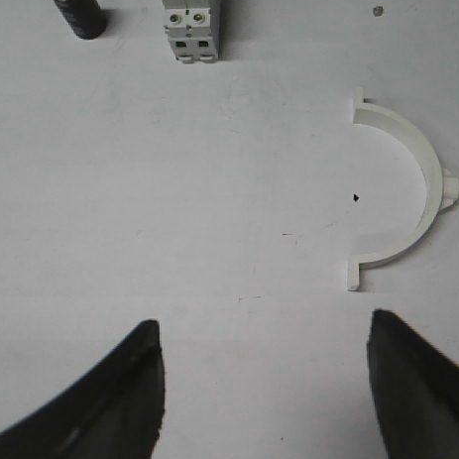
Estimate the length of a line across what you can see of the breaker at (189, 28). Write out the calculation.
Physical span ~ 4.2 cm
Edges: (165, 28), (218, 28)
Span in pixels = 218 - 165 = 53 px
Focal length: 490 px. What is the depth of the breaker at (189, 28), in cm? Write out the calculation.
Depth = focal length * physical span / span in pixels = 490 * 4.2 / 53 = 38.8 cm
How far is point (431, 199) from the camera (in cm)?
33.5
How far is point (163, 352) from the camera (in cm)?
33.1
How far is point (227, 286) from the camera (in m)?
0.343
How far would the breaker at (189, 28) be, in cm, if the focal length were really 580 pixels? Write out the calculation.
Depth = focal length * physical span / span in pixels = 580 * 4.2 / 53 = 46.0 cm
